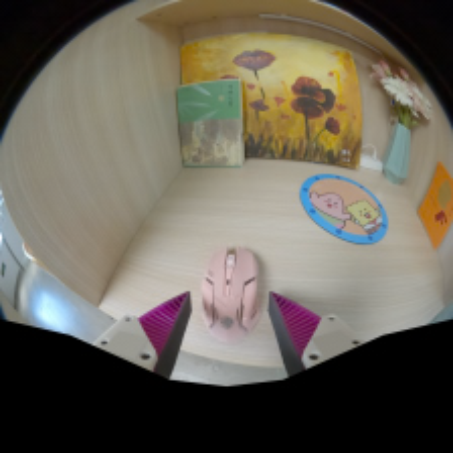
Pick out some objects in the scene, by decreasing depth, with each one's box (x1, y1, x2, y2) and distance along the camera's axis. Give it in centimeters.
- green book: [178, 79, 245, 168], 36.9 cm
- round blue coaster: [299, 174, 388, 245], 29.6 cm
- pink computer mouse: [202, 247, 259, 344], 18.4 cm

